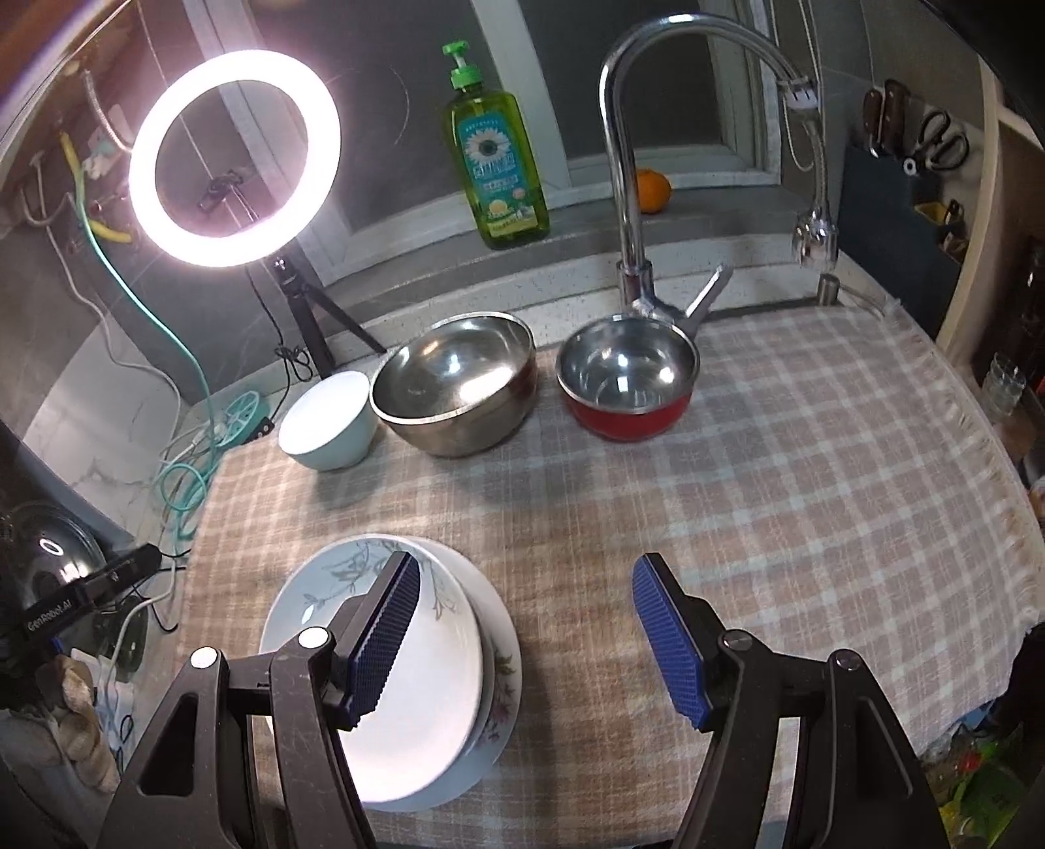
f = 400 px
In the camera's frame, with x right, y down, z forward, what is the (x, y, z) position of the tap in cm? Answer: (8.8, -21.9, 28.4)
